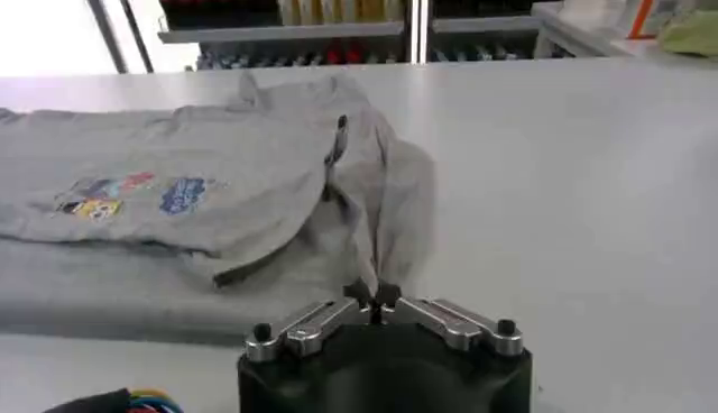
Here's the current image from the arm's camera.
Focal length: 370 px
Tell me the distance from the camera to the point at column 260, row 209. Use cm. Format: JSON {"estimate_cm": 29.7}
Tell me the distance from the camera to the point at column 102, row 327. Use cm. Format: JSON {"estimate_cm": 22.2}
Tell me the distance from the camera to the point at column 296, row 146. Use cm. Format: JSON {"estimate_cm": 38.6}
